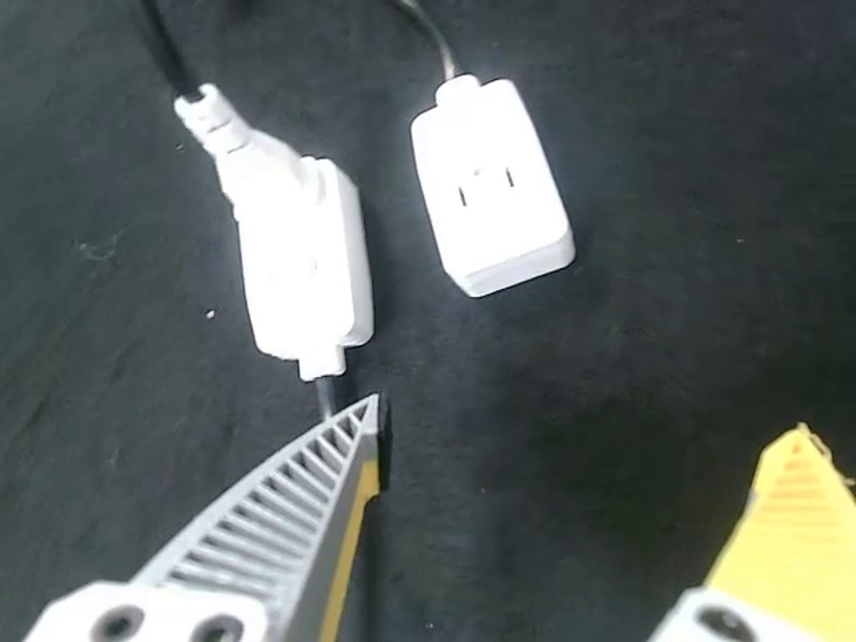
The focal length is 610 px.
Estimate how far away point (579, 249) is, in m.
0.160
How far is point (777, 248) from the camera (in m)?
0.147
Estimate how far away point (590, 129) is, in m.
0.166
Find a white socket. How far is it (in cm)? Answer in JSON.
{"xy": [490, 201], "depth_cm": 14.6}
